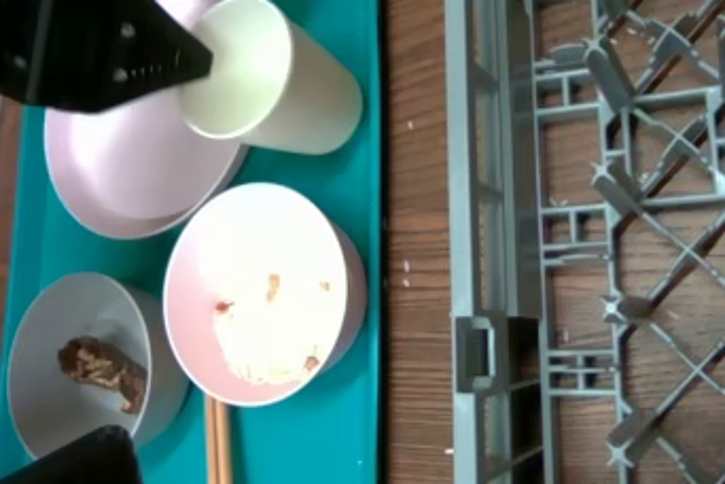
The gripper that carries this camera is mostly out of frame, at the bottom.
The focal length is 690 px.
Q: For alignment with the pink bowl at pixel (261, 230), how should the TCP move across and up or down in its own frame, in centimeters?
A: 12.0 centimeters left, 10.3 centimeters down
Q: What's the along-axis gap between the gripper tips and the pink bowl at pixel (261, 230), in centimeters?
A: Around 28.5 centimeters
